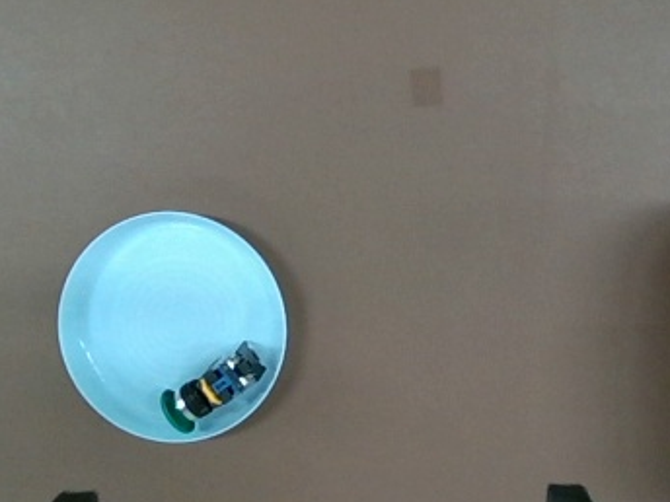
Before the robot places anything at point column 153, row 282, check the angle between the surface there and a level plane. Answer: approximately 2°
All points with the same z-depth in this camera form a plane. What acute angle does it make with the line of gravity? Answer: approximately 81°
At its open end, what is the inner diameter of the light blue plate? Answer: approximately 17.4 centimetres
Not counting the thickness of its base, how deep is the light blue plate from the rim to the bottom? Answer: approximately 1.7 centimetres
